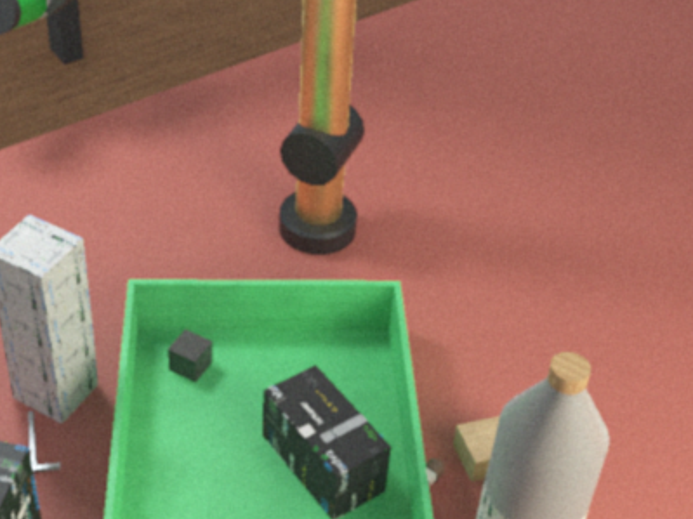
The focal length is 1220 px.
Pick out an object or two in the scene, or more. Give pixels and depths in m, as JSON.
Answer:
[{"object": "box", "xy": [325, 441], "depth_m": 1.194}, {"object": "bottle", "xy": [535, 499], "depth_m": 1.016}]

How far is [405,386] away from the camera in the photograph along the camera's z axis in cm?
127.3

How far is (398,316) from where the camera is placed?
4.352 ft

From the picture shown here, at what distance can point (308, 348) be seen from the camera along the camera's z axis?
4.531 feet

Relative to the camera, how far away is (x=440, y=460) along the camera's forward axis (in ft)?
4.138

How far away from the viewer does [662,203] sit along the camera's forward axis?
1608mm

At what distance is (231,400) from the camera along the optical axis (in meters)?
1.318

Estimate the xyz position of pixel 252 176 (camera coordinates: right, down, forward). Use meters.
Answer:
(-0.123, -0.109, 1.600)

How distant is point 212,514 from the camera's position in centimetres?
121.1

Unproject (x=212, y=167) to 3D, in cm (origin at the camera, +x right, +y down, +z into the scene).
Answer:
(-17.6, -12.2, 160.8)

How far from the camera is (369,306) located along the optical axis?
1381 millimetres
